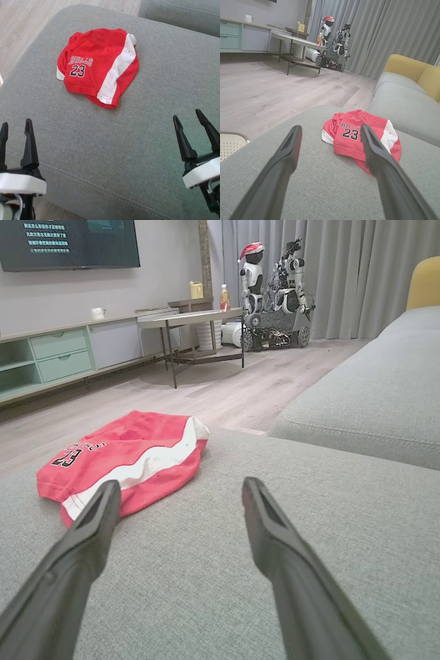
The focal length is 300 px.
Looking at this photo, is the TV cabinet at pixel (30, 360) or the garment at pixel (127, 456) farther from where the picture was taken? TV cabinet
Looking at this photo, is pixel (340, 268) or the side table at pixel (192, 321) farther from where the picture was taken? pixel (340, 268)
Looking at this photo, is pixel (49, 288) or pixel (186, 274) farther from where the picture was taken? pixel (186, 274)
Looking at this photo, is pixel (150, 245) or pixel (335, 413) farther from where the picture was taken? pixel (150, 245)
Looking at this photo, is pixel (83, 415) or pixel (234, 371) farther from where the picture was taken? pixel (234, 371)
